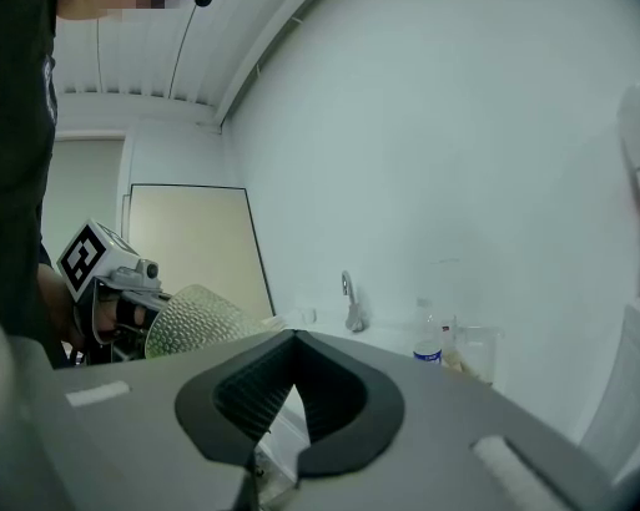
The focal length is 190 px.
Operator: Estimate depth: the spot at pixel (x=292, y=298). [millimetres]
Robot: 1187 millimeters
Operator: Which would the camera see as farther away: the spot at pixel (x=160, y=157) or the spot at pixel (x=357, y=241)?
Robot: the spot at pixel (x=160, y=157)
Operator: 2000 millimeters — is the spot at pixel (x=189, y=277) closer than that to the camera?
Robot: yep
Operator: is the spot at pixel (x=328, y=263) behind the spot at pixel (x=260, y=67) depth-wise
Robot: nope
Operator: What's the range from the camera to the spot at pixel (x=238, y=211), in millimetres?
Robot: 1424 millimeters
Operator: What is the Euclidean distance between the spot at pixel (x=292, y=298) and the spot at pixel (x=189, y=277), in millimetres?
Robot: 703 millimeters
